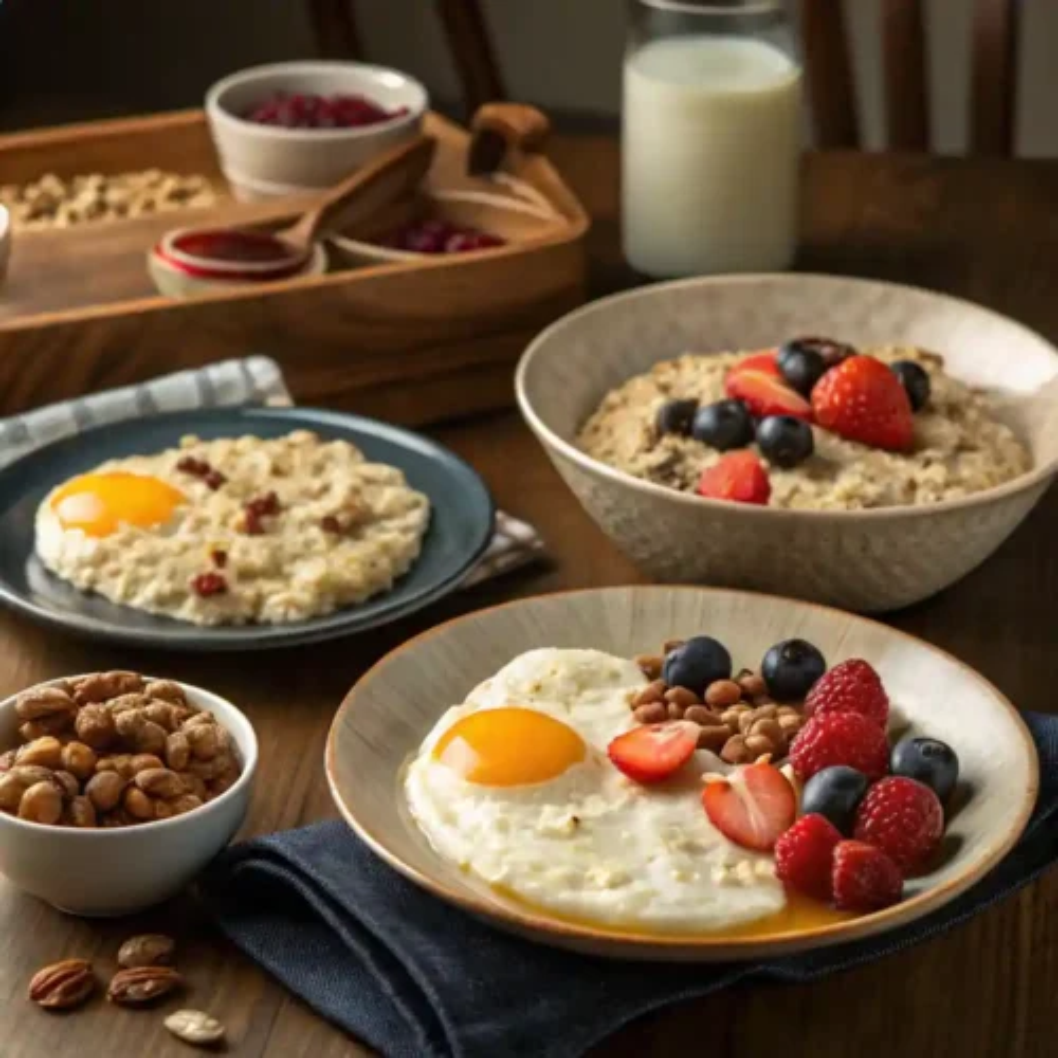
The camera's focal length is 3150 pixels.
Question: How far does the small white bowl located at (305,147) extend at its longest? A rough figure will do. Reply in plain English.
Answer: Measured end to end, the small white bowl located at (305,147) is approximately 10 centimeters.

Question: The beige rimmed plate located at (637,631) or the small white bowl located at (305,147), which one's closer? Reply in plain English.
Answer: Comparing how far the small white bowl located at (305,147) and the beige rimmed plate located at (637,631) are from the camera, the nearer is the beige rimmed plate.

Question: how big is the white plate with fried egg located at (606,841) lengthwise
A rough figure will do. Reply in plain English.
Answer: The physical length of the white plate with fried egg located at (606,841) comes to roughly 23 centimeters.

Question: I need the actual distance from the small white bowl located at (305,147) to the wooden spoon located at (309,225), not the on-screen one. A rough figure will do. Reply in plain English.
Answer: The vector from the small white bowl located at (305,147) to the wooden spoon located at (309,225) has a length of 9 centimeters.

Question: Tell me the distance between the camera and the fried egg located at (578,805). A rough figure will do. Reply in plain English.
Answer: Seen from the camera, the fried egg located at (578,805) lies at a depth of 103 centimeters.

